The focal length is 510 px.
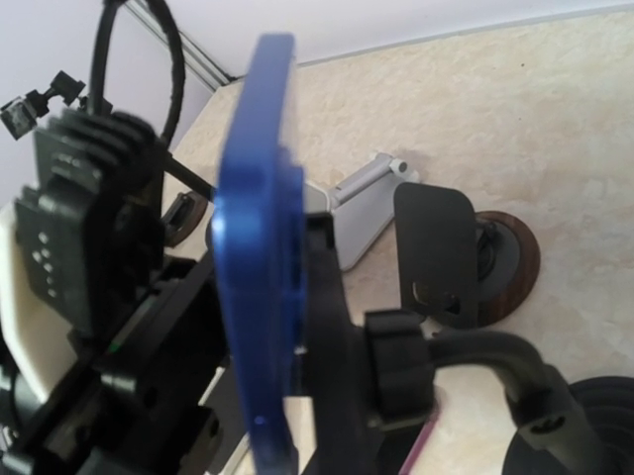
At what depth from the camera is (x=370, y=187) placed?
1.506 feet

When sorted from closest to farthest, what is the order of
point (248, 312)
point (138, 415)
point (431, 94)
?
1. point (248, 312)
2. point (138, 415)
3. point (431, 94)

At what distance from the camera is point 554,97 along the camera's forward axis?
0.39 m

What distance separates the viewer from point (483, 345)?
0.11 metres

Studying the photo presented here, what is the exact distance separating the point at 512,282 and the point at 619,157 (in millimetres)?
122

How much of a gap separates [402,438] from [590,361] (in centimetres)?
12.3

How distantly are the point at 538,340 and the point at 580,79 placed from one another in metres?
0.23

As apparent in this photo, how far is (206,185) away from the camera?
538mm

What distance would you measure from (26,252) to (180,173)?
42.9 cm

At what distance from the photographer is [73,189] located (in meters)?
0.10

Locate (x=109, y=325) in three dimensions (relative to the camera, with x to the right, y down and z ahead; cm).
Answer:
(-5.3, 2.3, 12.7)

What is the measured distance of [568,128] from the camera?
0.37m

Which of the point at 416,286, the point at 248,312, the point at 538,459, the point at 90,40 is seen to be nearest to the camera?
the point at 248,312

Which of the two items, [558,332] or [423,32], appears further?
[423,32]

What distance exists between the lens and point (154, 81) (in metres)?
0.88

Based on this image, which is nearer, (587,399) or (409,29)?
(587,399)

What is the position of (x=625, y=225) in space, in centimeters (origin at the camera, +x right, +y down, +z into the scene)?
(20.3, -0.8, 29.5)

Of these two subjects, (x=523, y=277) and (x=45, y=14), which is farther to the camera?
(x=45, y=14)

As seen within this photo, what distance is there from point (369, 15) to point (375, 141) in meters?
0.21

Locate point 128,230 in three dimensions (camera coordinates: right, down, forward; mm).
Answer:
(-43, -2, 115)

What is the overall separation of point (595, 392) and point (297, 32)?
2.087 ft

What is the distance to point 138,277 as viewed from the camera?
0.434ft

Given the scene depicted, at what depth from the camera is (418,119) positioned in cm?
48.9
